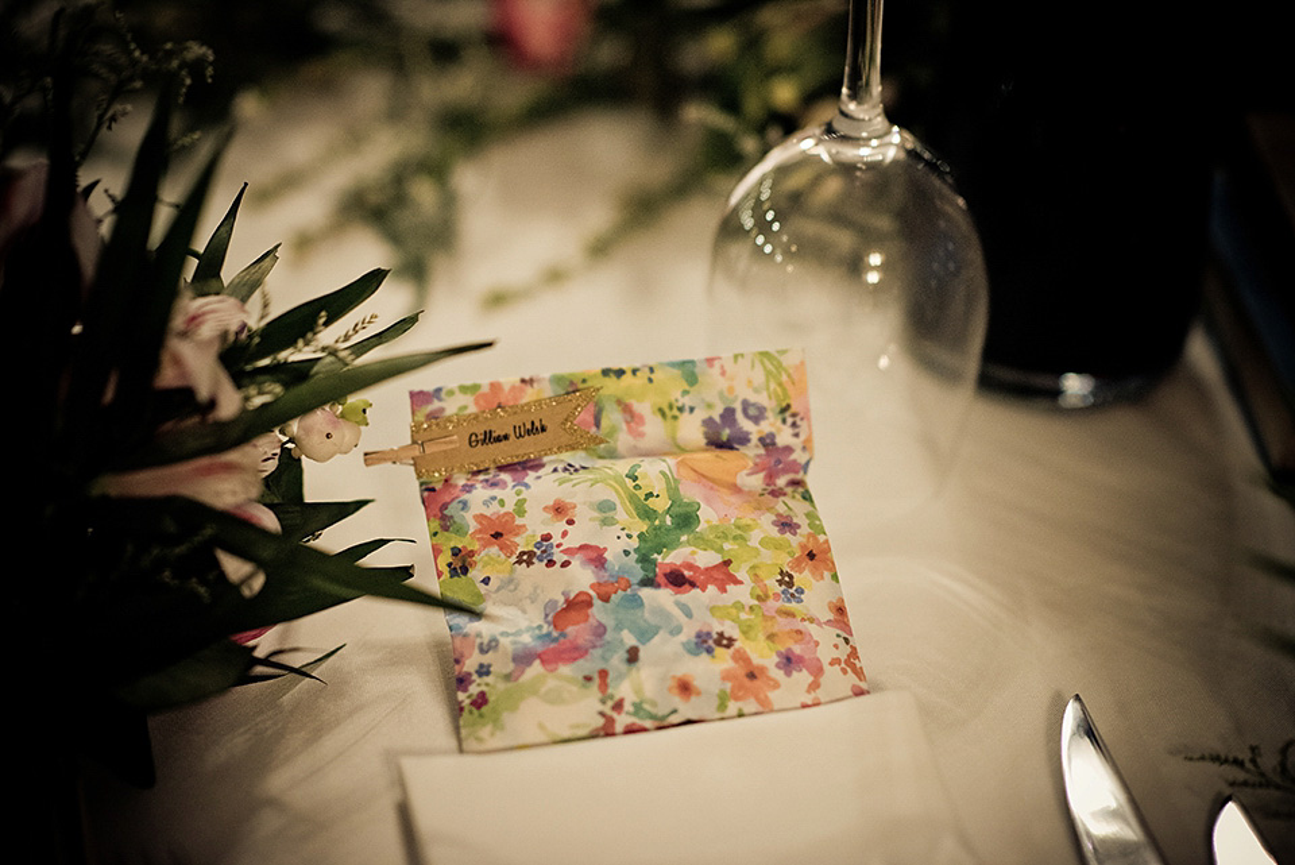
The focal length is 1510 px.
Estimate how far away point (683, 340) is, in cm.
60.9
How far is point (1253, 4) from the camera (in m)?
0.623
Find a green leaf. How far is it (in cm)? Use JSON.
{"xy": [282, 408], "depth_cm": 39.2}
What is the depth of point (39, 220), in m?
0.375
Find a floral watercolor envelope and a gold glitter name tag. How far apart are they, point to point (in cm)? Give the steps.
Floral watercolor envelope: at (641, 555), depth: about 44.3 cm
Gold glitter name tag: at (494, 436), depth: about 45.6 cm
Offset across the image: about 5.6 cm
Depth offset = 45.6 - 44.3 = 1.3 cm
Distance = sqrt(offset across the image^2 + depth offset^2) = sqrt(5.6^2 + 1.3^2) = 5.7 cm
